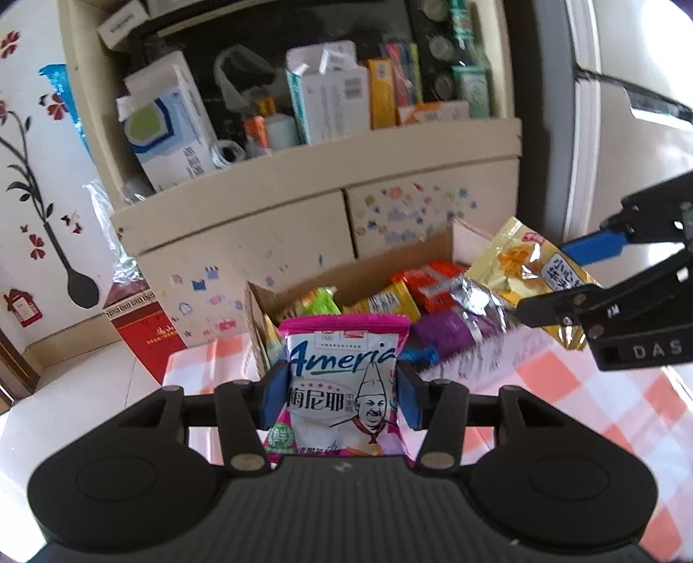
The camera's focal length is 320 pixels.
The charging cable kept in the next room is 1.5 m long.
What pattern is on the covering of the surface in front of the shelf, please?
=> A checked pattern
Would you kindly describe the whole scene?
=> A black two-fingered gripper is holding a snack packet in front of an open box filled with colourful packets, while another black gripper at the right holds a gold-coloured packet. Behind the box is a cream shelf unit with stickers on its front and assorted cartons and a green bottle on top. A wall with a floral decoration is at the left, and a large silvery appliance stands at the right.
What's the camera's distance to the point at (607, 389)? Reply in plain English.
=> It's roughly 9.1 inches from the lens.
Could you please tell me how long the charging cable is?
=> The charging cable is 1.5 m long.
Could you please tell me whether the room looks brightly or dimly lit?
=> The room looks brightly lit.
